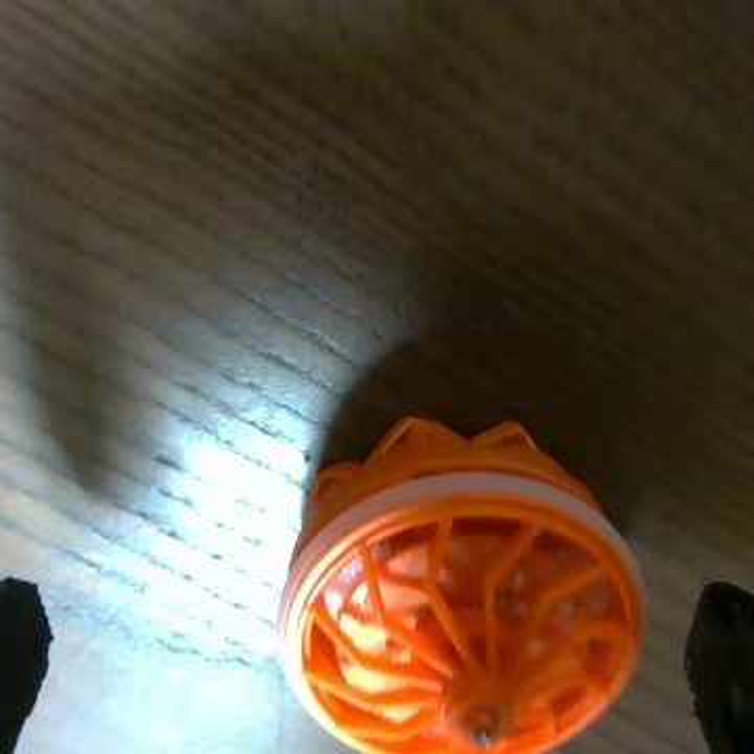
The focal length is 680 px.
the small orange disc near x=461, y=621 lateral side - Right.
